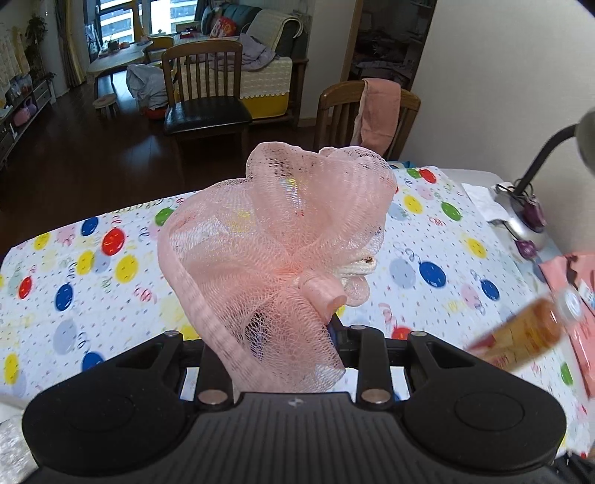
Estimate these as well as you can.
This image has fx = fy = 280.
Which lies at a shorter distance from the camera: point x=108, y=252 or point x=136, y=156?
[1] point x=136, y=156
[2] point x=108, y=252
2
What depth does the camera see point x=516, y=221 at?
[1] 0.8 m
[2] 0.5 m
2
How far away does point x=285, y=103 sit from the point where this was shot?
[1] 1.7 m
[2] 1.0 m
1
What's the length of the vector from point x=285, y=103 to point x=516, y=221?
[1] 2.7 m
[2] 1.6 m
2
